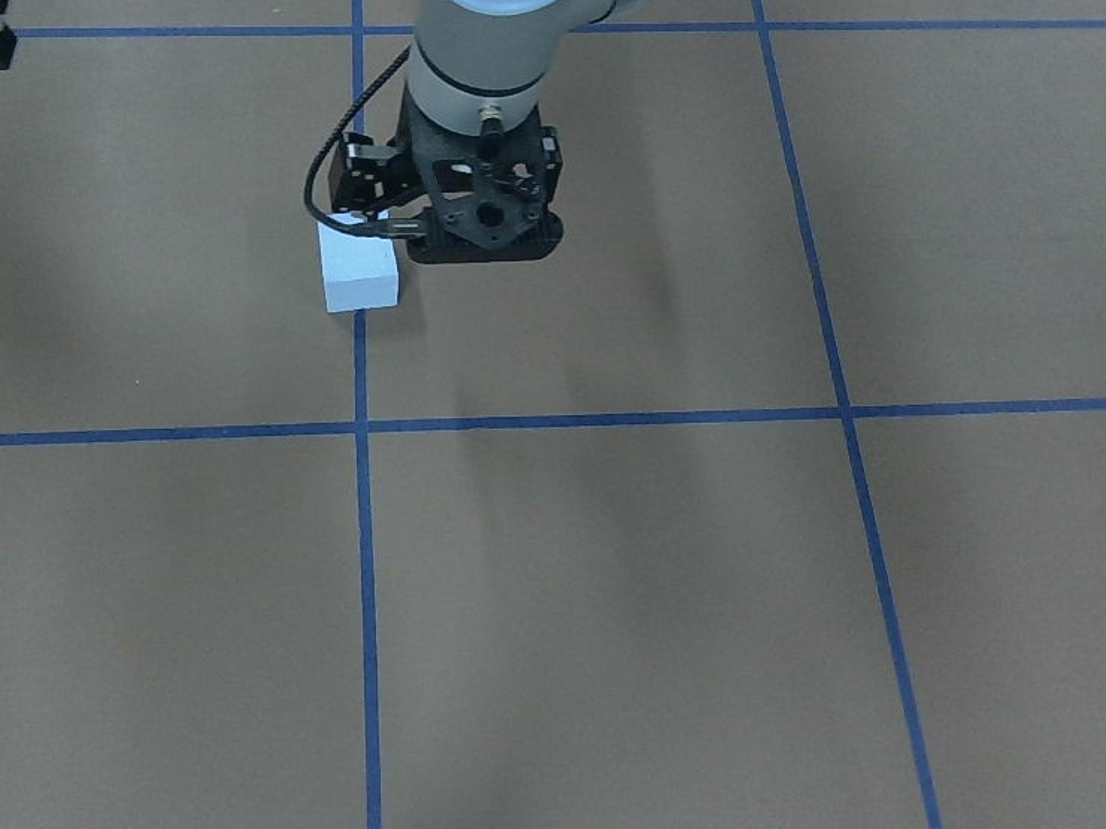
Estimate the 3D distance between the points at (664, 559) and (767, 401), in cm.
16.4
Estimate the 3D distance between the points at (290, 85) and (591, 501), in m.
0.471
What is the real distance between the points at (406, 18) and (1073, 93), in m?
0.659
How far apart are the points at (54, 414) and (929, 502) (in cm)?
70.6
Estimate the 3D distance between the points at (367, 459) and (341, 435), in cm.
3.0
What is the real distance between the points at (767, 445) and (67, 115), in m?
0.679
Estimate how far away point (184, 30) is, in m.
0.994
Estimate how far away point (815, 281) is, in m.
0.911
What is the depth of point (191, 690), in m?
0.749
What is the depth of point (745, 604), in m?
0.790
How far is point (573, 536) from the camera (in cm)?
80.7
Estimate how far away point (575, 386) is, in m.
0.858
